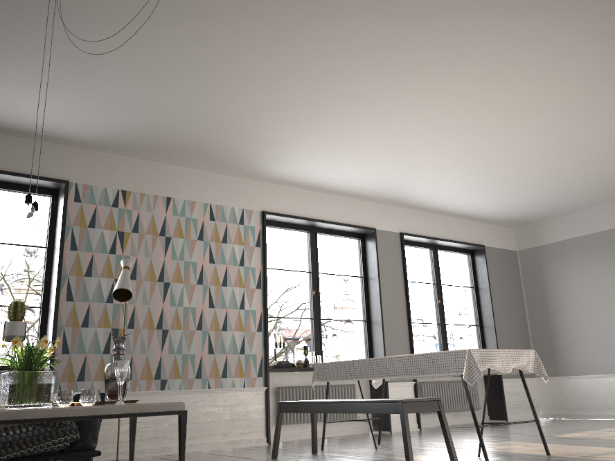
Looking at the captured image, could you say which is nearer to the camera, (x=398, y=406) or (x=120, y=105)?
(x=398, y=406)

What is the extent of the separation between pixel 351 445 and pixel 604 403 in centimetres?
456

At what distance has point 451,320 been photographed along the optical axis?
179ft

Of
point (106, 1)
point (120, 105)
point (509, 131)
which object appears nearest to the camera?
point (106, 1)

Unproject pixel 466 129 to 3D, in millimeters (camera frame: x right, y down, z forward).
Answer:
(1614, -1024, 6184)

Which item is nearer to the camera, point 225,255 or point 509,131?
point 509,131

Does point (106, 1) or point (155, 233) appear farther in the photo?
point (155, 233)

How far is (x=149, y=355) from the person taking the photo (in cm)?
621

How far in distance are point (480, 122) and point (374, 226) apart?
276 cm

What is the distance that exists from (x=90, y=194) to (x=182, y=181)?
1053 mm

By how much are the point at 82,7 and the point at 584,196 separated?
23.8ft

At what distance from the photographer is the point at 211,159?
6693 mm

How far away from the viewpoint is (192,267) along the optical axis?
670cm

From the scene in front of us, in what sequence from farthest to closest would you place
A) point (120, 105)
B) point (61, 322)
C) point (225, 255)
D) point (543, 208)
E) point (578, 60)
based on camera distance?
point (543, 208)
point (225, 255)
point (61, 322)
point (120, 105)
point (578, 60)

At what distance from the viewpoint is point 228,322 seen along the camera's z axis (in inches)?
268

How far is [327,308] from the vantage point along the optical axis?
154 ft

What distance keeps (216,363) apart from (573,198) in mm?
5523

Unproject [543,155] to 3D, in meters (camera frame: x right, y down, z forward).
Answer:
(2.70, -0.86, 7.00)

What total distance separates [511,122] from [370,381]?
3878 mm

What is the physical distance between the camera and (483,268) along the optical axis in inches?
382

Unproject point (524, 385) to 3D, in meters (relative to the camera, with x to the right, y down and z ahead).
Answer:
(1.73, 1.23, 4.97)

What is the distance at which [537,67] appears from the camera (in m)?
4.99

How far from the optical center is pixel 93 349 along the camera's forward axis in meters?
5.90
